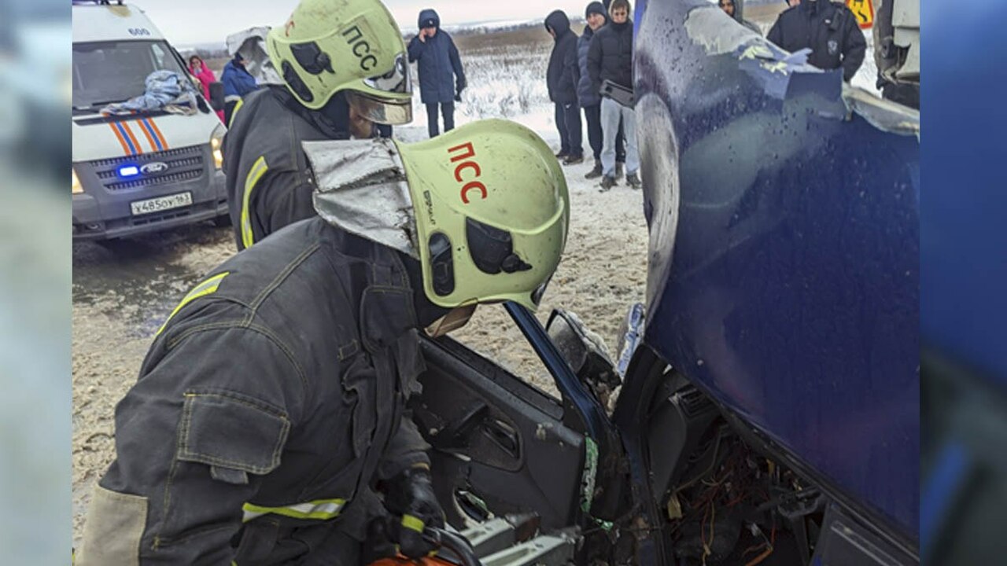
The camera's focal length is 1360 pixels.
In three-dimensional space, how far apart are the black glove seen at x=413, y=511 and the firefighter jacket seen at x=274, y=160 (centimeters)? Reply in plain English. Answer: They're about 92 cm apart.
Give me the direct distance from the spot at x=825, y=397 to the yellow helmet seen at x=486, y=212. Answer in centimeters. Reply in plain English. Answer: About 54 cm, straight-line.
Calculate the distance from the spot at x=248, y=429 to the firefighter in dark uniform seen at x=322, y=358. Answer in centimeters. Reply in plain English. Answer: My estimate is 16 cm.
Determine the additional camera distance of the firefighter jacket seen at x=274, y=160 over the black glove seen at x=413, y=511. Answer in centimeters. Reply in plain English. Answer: Something like 62 cm.
